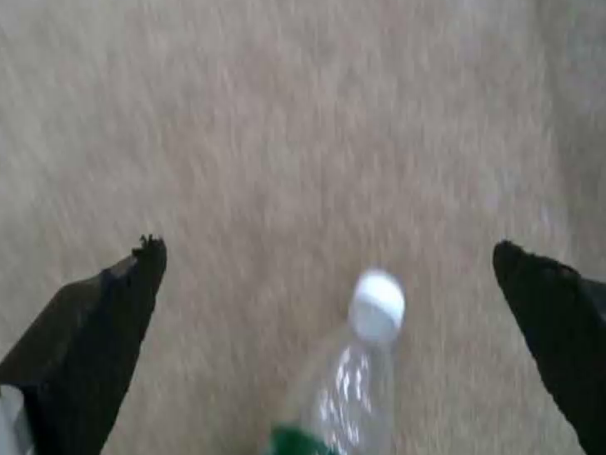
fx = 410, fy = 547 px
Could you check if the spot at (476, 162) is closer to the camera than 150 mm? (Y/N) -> N
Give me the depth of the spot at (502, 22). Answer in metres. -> 0.430 m
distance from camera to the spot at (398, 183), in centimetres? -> 32.2 cm
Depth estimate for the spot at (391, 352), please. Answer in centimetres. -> 26.8 cm
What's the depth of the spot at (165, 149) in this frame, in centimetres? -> 28.0 cm
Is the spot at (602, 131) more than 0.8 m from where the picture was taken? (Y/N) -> N
